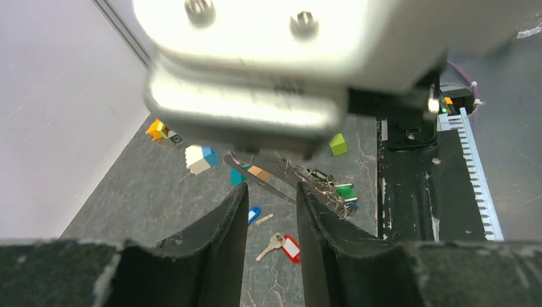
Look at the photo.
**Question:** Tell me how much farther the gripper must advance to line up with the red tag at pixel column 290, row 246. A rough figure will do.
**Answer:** 7 centimeters along the approach axis.

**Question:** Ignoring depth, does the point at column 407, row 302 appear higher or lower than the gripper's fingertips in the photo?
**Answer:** In the photo, the point at column 407, row 302 appears lower than the gripper's fingertips.

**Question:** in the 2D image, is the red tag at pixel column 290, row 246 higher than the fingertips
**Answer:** No.

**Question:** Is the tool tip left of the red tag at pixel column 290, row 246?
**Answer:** yes

